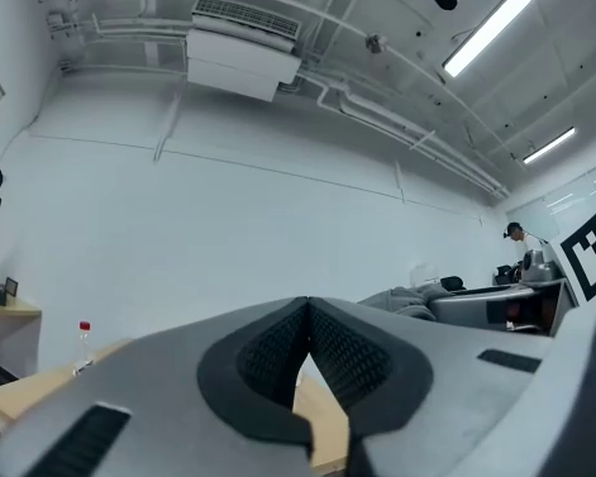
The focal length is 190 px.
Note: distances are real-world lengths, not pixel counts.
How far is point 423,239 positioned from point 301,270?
1647 mm

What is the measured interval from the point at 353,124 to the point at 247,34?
172.8 cm

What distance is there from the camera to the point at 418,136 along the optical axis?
1938mm

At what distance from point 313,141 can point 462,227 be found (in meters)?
2.862

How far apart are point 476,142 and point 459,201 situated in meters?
1.545

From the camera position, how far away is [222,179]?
1.455 metres

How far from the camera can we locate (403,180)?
89.68 inches

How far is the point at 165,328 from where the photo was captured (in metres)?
1.099

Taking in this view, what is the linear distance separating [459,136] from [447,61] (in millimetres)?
2308

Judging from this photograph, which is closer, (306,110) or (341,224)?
(341,224)

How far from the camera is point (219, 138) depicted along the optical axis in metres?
1.544

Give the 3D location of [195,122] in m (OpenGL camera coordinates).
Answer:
(-0.998, 1.069, -1.490)

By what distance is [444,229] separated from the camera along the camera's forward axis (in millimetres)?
2369

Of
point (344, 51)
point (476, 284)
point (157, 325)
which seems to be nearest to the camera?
point (157, 325)

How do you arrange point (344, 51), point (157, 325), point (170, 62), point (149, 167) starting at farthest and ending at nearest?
point (344, 51) > point (170, 62) > point (149, 167) > point (157, 325)

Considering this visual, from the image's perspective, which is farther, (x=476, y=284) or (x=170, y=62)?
(x=476, y=284)

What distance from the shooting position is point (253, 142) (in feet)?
5.409

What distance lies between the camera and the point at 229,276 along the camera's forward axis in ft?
4.345

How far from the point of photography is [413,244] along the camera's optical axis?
2.036 metres

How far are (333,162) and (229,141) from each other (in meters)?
1.087

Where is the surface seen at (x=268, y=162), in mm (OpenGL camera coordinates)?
(-272, 686, -1639)

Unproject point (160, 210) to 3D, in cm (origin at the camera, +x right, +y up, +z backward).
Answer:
(-101.6, 17.2, -123.9)
